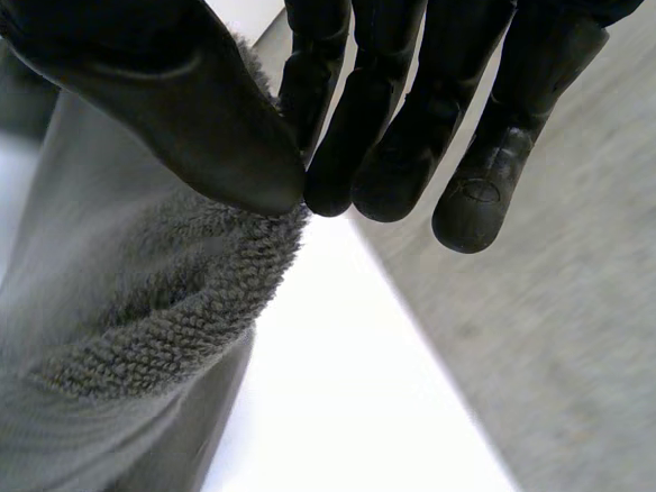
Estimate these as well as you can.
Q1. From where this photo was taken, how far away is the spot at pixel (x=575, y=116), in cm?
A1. 67.4 centimeters

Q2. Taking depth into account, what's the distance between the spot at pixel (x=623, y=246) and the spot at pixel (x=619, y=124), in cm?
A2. 17.9 centimeters

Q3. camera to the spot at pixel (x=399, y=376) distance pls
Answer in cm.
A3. 66.8 centimeters

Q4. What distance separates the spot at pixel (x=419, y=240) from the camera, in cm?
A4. 80.7 centimeters

